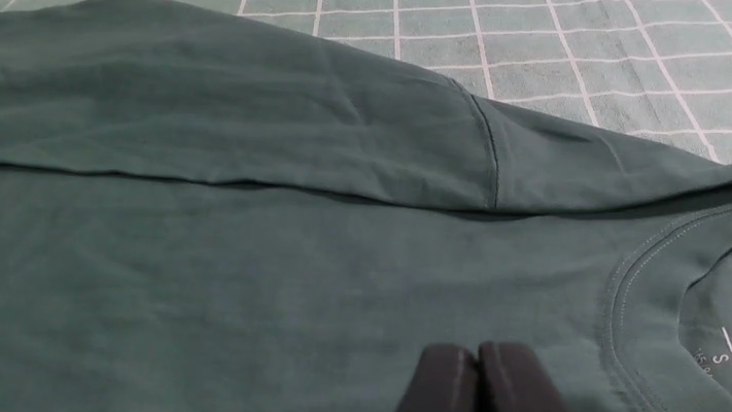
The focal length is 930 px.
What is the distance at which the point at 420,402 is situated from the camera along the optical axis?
99 mm

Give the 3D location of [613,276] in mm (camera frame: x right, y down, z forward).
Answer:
(97, 28, 360)

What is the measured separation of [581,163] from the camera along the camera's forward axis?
41.7 cm

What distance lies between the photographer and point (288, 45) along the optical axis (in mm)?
505

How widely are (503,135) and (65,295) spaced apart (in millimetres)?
201

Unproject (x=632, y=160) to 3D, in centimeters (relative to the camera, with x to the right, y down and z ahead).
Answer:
(12.1, -2.1, 41.6)

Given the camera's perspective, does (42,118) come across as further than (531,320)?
Yes

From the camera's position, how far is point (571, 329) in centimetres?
33.8

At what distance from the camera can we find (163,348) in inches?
13.56

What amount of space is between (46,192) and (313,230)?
0.124 m

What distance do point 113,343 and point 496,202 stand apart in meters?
0.162

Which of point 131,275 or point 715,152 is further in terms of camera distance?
point 715,152

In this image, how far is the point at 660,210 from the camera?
39.2 centimetres

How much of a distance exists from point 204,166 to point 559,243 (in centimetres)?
16.8

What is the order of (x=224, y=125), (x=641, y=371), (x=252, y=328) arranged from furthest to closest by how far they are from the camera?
(x=224, y=125) → (x=252, y=328) → (x=641, y=371)

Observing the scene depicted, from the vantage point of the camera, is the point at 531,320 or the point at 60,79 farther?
the point at 60,79

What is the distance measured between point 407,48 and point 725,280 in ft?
0.796

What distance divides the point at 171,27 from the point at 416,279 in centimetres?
25.3

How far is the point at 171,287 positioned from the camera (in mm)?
371

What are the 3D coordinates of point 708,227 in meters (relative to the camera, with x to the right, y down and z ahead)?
(0.142, 0.009, 0.379)

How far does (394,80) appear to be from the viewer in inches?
18.67

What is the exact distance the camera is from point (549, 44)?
527 millimetres

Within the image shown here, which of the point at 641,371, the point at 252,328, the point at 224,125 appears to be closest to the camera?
the point at 641,371
